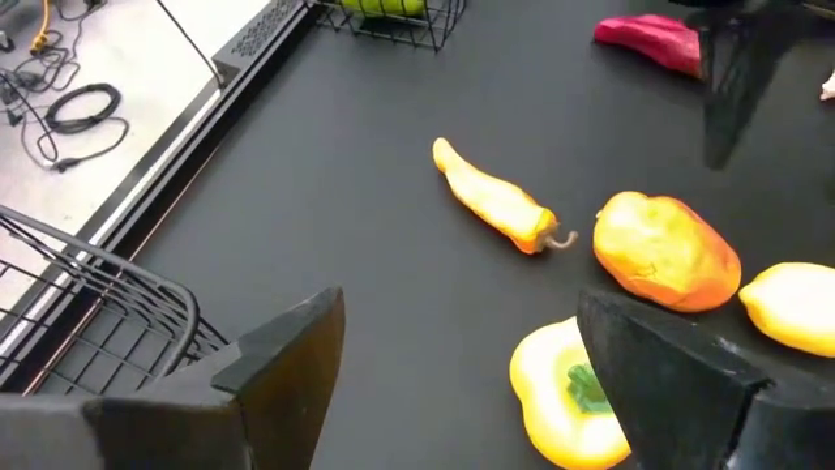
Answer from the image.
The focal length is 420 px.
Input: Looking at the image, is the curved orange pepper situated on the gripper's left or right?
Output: Right, I think.
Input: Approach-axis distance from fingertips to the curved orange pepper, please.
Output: The curved orange pepper is 203 millimeters ahead.
